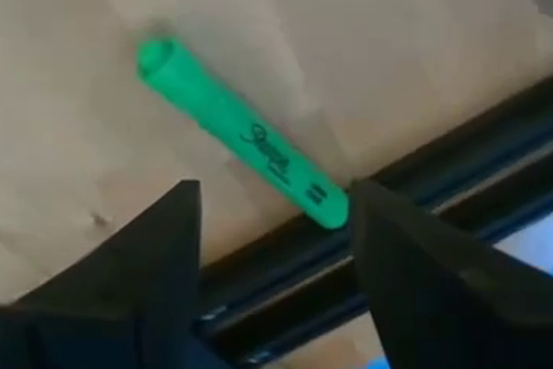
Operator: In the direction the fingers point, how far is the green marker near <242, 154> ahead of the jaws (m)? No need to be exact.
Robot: 0.09 metres
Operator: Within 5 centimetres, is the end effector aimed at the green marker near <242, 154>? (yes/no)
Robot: yes
